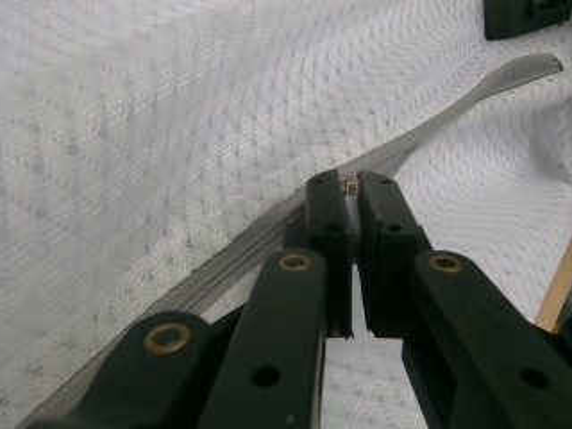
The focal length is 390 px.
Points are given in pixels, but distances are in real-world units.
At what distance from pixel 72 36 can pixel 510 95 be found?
0.186 m

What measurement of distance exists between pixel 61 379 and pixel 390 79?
0.517 feet

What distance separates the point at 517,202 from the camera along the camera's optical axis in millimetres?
187

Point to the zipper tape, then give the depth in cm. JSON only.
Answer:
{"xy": [445, 117], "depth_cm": 17.6}

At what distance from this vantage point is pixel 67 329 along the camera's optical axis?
9.8 centimetres

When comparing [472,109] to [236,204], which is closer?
[236,204]

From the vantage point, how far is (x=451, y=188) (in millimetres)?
170

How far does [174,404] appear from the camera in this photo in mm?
49

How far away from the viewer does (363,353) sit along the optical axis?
0.118 m

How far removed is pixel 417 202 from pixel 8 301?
0.137m

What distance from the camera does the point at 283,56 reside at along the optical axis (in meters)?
0.149

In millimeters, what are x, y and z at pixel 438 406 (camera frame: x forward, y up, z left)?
(64, -33, -26)

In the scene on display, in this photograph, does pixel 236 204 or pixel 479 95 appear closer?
pixel 236 204

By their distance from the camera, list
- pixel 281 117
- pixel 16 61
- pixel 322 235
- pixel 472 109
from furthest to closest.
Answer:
1. pixel 472 109
2. pixel 281 117
3. pixel 16 61
4. pixel 322 235

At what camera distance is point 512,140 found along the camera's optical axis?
0.191 m

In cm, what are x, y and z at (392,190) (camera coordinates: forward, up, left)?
(10.0, 0.6, -2.8)

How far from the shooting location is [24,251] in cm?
9.8

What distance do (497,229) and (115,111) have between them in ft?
0.540
